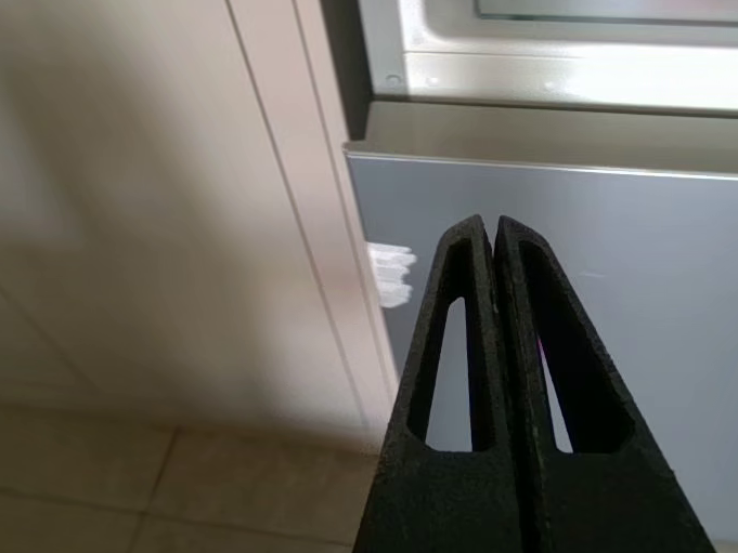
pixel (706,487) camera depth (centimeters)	87.2
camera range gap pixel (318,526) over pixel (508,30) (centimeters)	68.7
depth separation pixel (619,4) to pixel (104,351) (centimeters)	62.8
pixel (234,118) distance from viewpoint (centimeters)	63.0
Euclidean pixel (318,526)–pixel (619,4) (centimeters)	95.2
